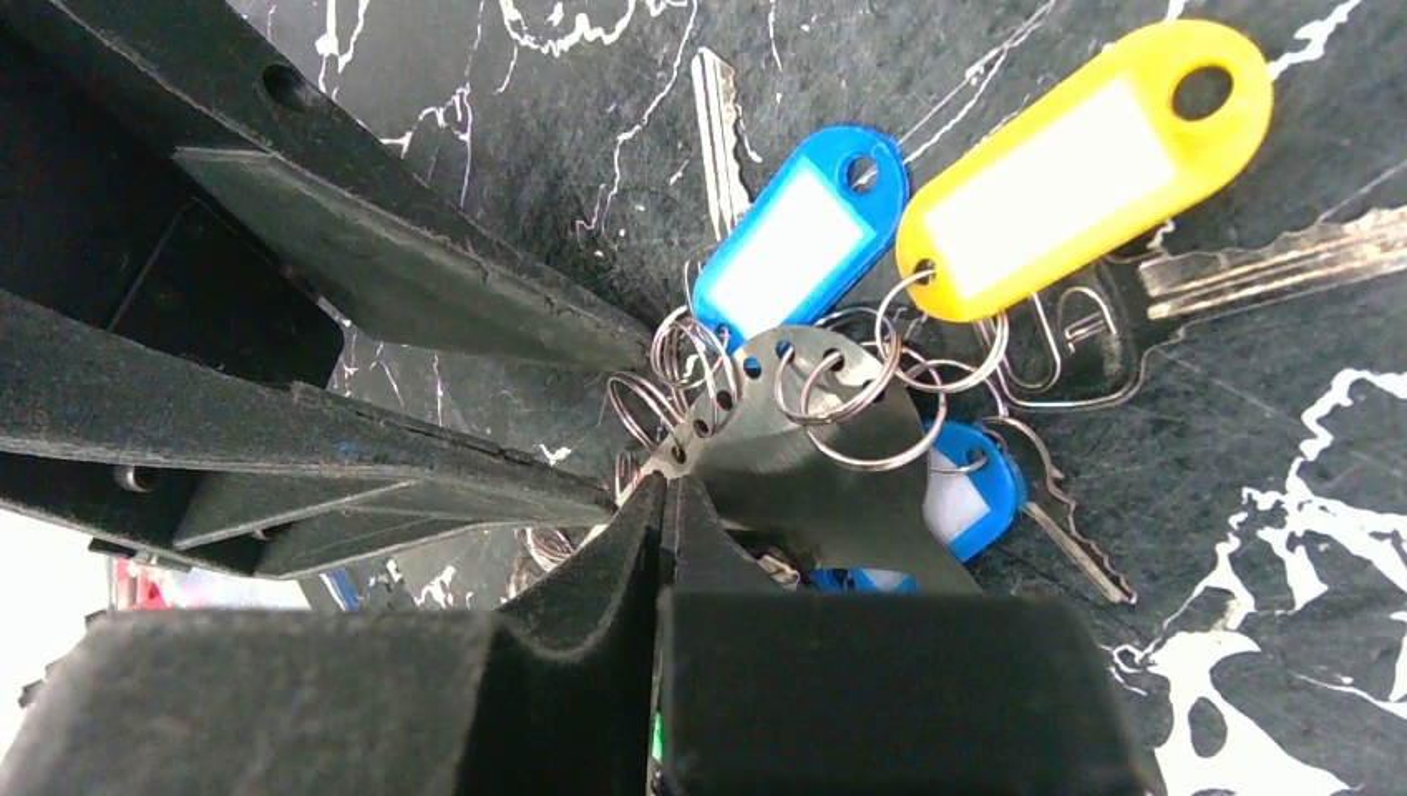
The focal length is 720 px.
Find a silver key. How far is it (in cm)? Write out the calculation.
Position in the image: (715, 92)
Opposite edges: (710, 51), (733, 230)
Apparent size = sqrt((733 - 710)^2 + (230 - 51)^2) = 180 px
Actual size: about 3.1 cm
Distance = focal length * actual size / apparent size = 720 * 3.1 / 180 = 12.4 cm
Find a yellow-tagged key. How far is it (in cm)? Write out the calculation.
Position in the image: (1097, 165)
Opposite edges: (1037, 101), (1129, 239)
Apparent size = sqrt((1129 - 1037)^2 + (239 - 101)^2) = 166 px
Actual size: about 2.1 cm
Distance = focal length * actual size / apparent size = 720 * 2.1 / 166 = 9.1 cm
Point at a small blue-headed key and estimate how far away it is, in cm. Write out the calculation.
Position in the image: (818, 228)
Opposite edges: (716, 330), (895, 143)
Apparent size = sqrt((895 - 716)^2 + (330 - 143)^2) = 259 px
Actual size: about 4.6 cm
Distance = focal length * actual size / apparent size = 720 * 4.6 / 259 = 12.8 cm
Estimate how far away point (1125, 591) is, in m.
0.11
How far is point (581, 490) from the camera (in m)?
0.13
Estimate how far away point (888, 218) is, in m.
0.11
